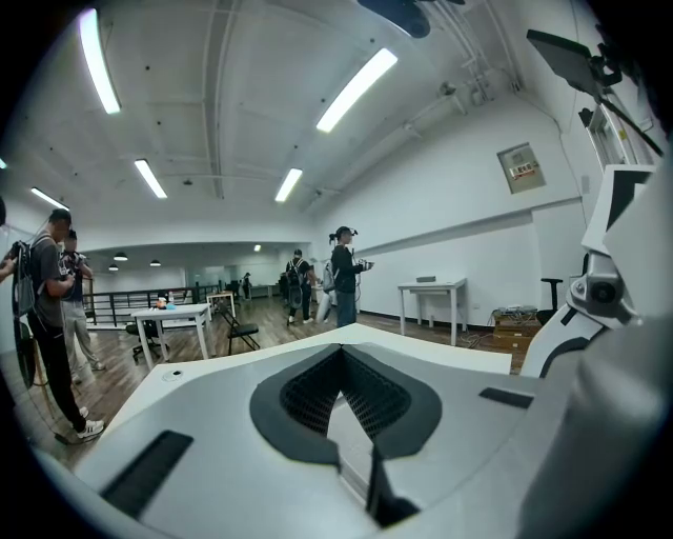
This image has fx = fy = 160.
In the real scene, point (304, 181) and point (385, 214) are separated by 231 cm, point to point.
From the viewpoint of this photo, point (385, 214) is 296 cm away.
Of point (381, 237) and point (304, 181), the lower depth value goes to point (381, 237).
The distance from point (381, 237) to point (381, 159) is 162 cm.
The distance from the camera to point (244, 160) is 266 cm.
Seen from the camera, point (281, 168) lies at a depth of 319 cm.
